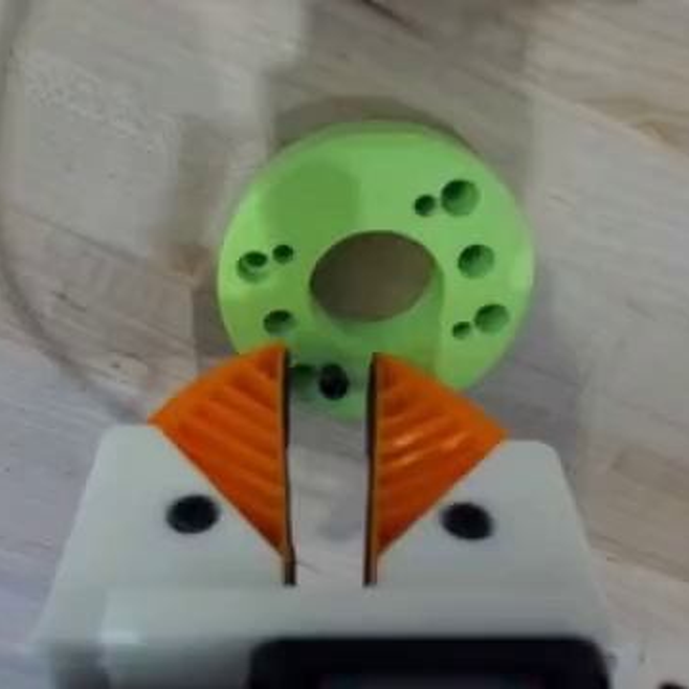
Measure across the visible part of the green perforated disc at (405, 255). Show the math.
Real size ≈ 8.6 cm
Edges: (220, 303), (522, 225)
Apparent size = sqrt((522 - 220)^2 + (303 - 225)^2) = 312 px
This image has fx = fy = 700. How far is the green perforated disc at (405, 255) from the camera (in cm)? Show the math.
Distance from the camera = focal length * real size / apparent size = 700 * 8.6 / 312 = 19.3 cm
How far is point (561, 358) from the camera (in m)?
0.231
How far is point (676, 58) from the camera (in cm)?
18.8
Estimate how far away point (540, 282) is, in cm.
21.8
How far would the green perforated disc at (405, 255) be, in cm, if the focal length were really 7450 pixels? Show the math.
Distance from the camera = focal length * real size / apparent size = 7450 * 8.6 / 312 = 205.4 cm
